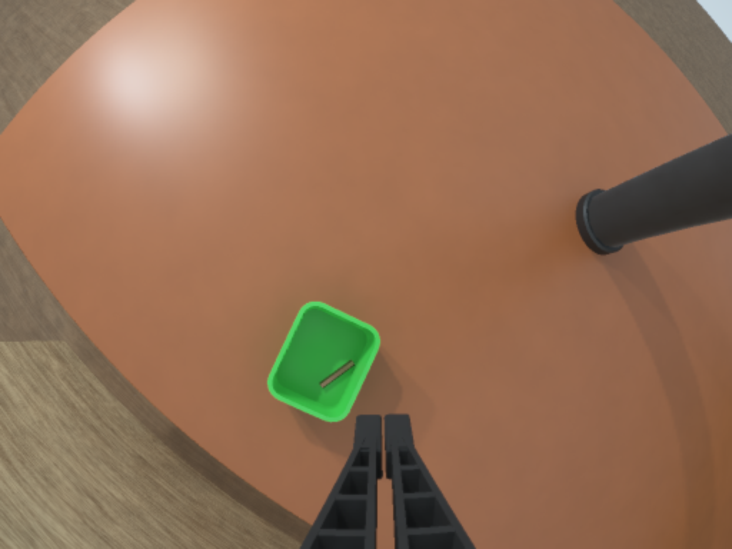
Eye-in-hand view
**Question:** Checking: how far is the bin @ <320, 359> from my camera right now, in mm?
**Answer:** 365

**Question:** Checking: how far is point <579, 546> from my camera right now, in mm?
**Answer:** 380

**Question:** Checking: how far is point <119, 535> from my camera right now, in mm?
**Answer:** 445

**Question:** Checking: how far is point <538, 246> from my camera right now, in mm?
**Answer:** 426

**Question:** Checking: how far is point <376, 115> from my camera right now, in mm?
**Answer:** 416

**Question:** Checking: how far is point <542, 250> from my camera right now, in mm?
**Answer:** 426

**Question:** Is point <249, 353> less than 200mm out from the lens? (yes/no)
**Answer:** no

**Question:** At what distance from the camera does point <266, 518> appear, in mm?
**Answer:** 879

